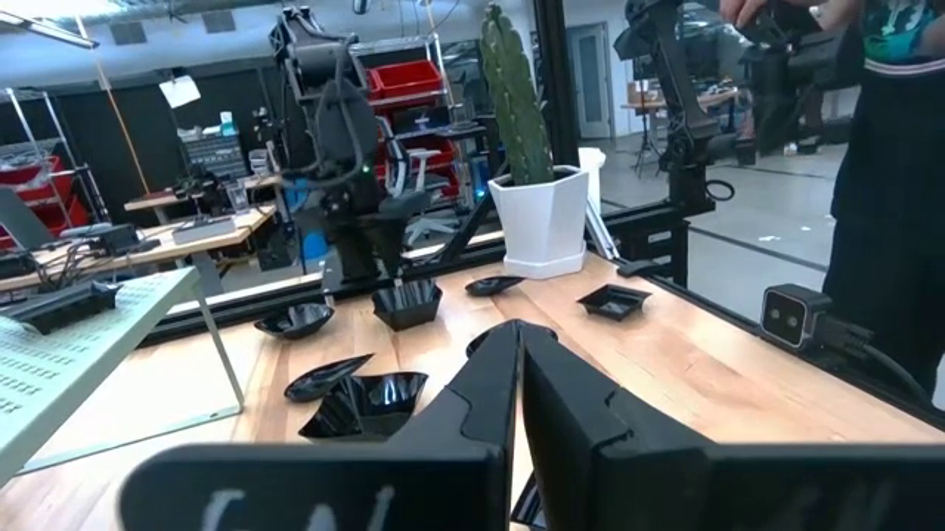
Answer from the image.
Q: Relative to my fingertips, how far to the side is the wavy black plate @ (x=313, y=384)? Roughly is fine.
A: Left 7 inches
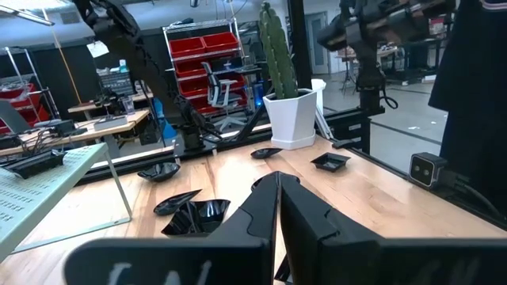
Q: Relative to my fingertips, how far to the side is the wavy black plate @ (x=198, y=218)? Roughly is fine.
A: Left 4 inches
